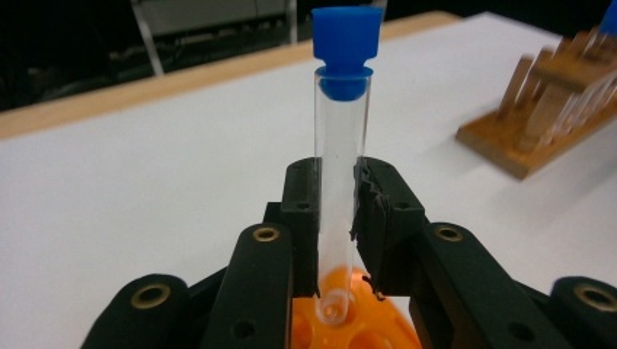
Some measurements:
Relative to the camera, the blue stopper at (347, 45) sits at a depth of 62 millimetres.
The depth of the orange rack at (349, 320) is 127 millimetres.
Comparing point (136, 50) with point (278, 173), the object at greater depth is point (136, 50).
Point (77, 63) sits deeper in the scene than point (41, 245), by 1262 millimetres.
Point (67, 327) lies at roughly 170 millimetres from the camera.
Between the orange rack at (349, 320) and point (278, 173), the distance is 151 millimetres.
